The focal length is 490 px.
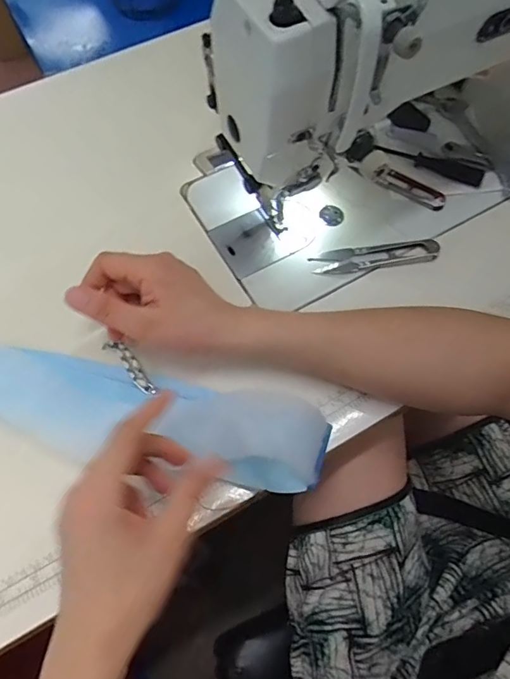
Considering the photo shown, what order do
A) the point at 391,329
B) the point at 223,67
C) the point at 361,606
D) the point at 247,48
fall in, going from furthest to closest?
the point at 361,606, the point at 391,329, the point at 223,67, the point at 247,48

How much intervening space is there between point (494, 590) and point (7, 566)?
0.423 meters

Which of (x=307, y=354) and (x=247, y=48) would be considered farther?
(x=307, y=354)

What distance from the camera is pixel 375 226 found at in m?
0.475

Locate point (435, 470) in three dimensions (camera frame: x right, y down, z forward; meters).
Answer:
(0.201, 0.146, 0.541)

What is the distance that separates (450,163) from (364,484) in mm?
329

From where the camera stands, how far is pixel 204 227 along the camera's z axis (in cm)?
47.7

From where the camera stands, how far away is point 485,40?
344 mm

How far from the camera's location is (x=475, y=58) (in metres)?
0.353

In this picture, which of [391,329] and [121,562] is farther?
[391,329]

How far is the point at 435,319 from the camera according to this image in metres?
0.372

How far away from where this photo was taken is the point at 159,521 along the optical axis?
0.919 ft

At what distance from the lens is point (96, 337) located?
422 millimetres

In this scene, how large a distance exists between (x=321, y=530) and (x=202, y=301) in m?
0.241

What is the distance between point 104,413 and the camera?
38.4 cm

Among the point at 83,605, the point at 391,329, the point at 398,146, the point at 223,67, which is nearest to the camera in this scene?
the point at 83,605

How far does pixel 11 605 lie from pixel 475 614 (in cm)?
38.8

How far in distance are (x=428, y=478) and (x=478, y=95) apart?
39.4cm

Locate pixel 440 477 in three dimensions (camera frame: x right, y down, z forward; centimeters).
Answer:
(20.6, 15.3, 53.8)

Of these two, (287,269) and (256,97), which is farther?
(287,269)

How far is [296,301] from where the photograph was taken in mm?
448

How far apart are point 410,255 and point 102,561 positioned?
35.6 centimetres

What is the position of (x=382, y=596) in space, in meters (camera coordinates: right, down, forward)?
(0.114, 0.230, 0.434)
